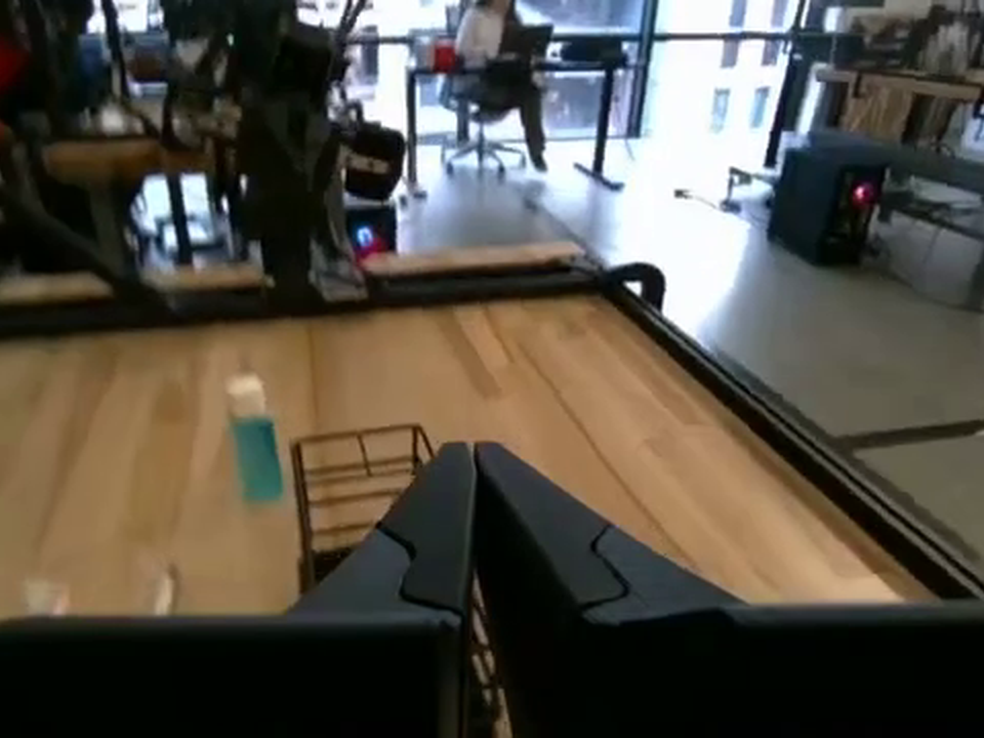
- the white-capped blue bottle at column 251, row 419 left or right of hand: left
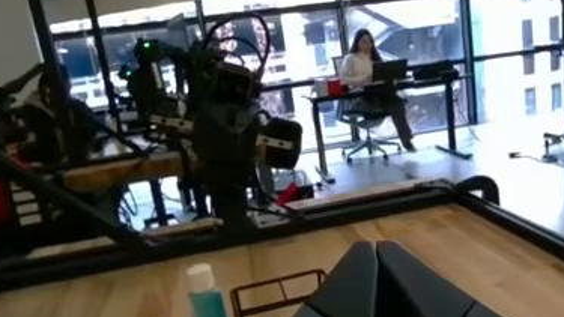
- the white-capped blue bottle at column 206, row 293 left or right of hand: left
